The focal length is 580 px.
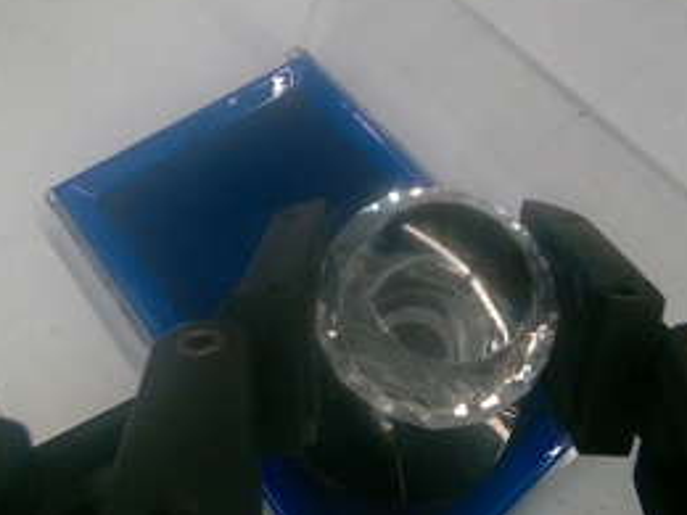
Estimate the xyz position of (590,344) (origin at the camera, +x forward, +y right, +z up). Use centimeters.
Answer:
(7.7, 3.4, -1.2)

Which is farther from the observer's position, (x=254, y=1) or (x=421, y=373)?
(x=254, y=1)

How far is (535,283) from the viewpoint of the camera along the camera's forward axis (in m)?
0.084

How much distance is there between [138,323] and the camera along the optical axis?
0.144 m

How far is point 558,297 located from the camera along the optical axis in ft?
0.279

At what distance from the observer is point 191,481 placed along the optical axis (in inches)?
2.11

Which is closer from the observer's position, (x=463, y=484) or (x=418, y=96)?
(x=463, y=484)

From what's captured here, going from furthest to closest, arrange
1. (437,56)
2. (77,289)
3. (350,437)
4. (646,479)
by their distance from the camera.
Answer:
(437,56) > (77,289) > (350,437) > (646,479)

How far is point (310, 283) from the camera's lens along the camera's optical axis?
0.280ft

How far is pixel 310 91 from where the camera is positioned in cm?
17.4

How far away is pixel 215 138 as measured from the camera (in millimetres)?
166

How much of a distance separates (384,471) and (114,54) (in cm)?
16.7

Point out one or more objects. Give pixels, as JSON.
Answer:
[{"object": "clear-topped stamp", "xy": [439, 307]}]

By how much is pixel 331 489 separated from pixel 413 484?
0.015 m

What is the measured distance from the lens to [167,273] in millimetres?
148

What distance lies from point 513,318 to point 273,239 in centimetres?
3.9

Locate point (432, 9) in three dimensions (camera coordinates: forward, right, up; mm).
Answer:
(215, 34, 96)

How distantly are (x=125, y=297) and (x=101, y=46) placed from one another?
0.338ft
